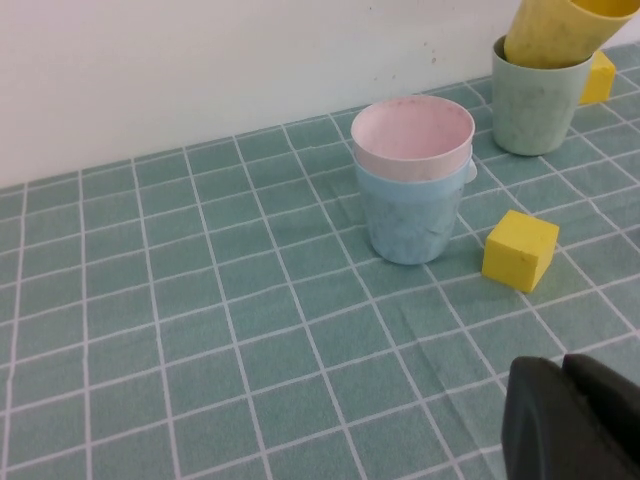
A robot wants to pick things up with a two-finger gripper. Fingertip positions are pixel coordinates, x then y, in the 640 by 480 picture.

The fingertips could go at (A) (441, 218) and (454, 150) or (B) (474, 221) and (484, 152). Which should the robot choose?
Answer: A

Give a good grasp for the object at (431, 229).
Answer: [[337, 183], [472, 199]]

